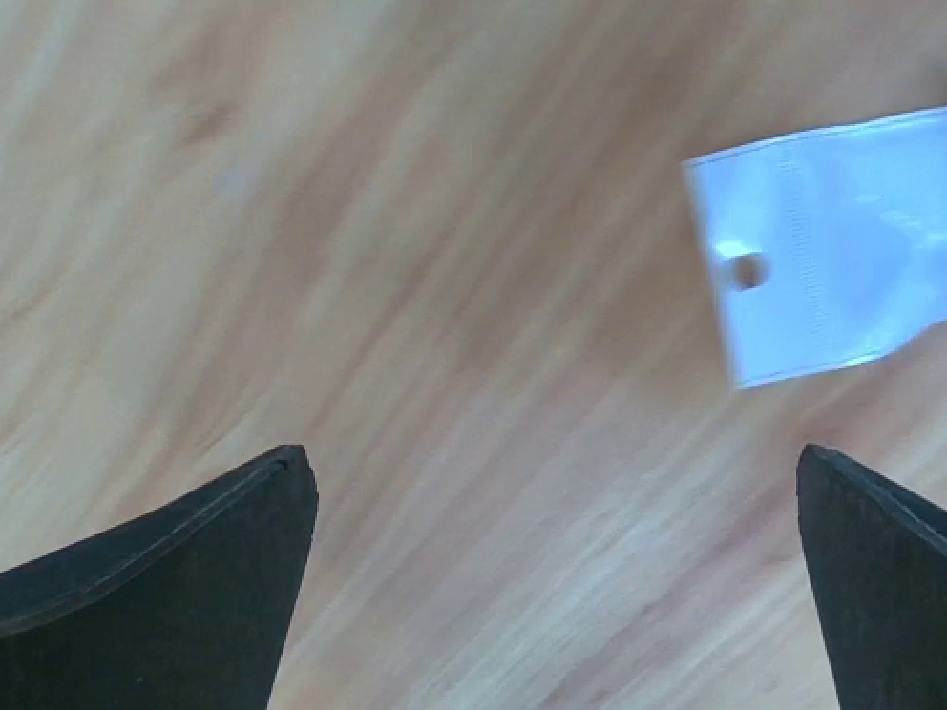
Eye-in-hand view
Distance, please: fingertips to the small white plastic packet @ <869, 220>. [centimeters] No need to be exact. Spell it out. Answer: nine centimetres
